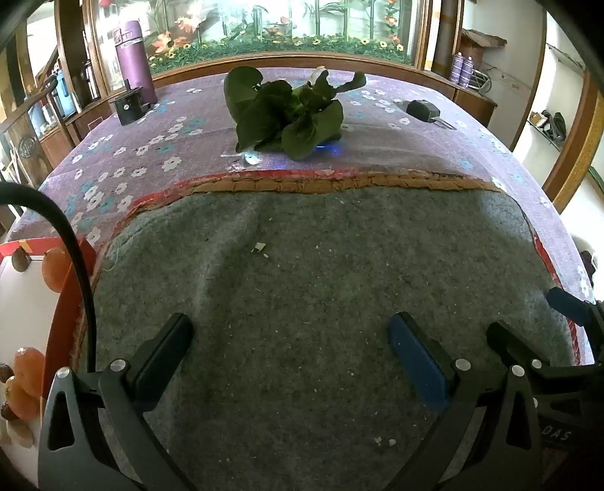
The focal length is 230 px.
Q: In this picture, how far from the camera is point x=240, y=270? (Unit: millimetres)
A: 122 millimetres
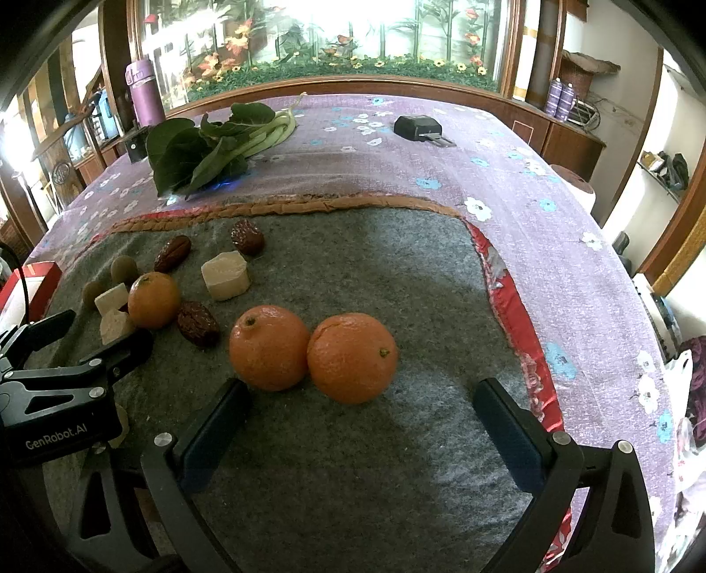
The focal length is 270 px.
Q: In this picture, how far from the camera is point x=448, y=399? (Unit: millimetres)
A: 106 millimetres
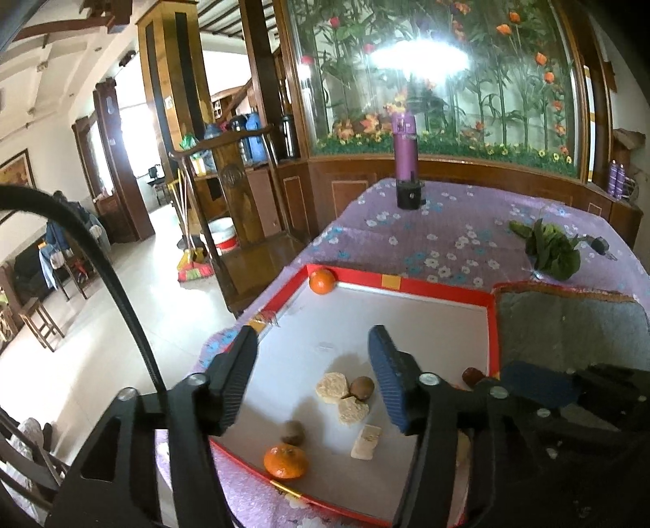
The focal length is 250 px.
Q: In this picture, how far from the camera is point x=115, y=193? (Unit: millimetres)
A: 2616 millimetres
